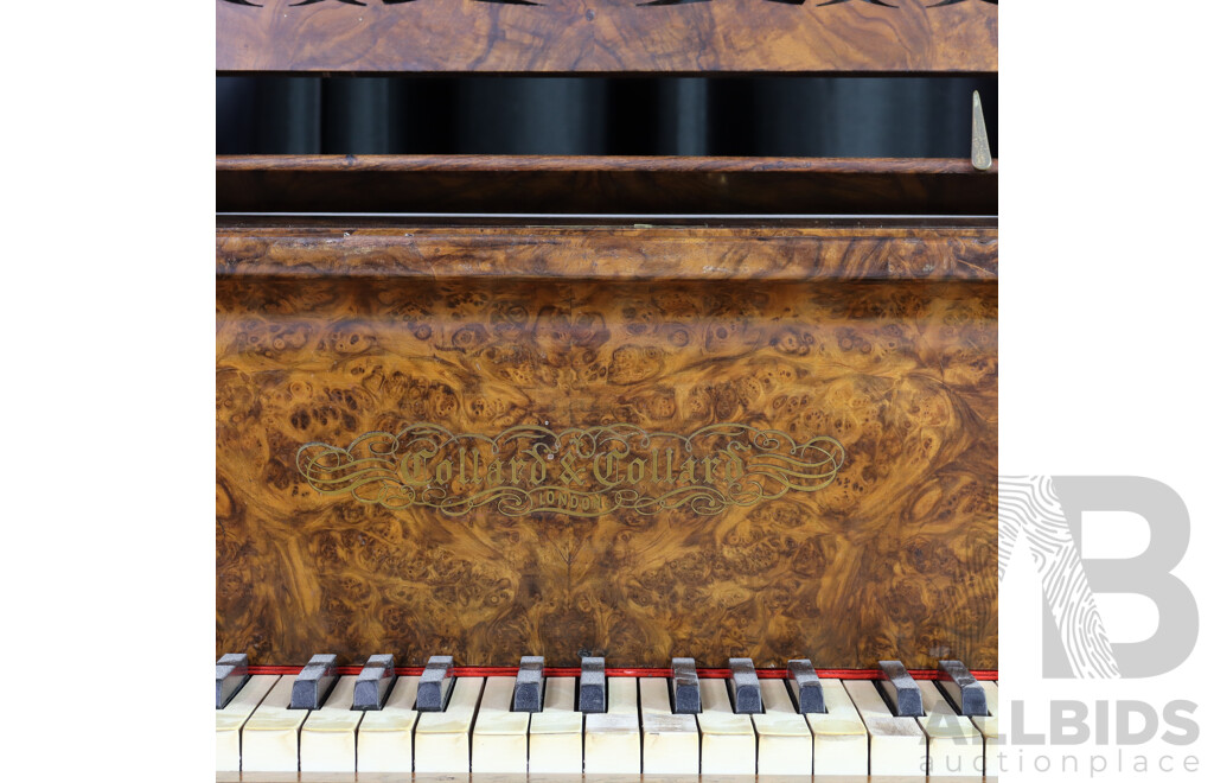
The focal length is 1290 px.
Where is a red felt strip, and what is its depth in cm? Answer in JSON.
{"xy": [662, 672], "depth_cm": 59.3}
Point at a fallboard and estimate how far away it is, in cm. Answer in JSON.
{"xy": [605, 440], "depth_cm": 59.0}
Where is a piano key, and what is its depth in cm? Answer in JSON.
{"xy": [949, 737], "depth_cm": 53.3}
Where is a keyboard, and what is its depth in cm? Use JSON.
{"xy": [604, 721], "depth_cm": 54.4}
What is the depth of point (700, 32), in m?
0.557
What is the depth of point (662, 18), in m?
0.557
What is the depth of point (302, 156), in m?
0.555
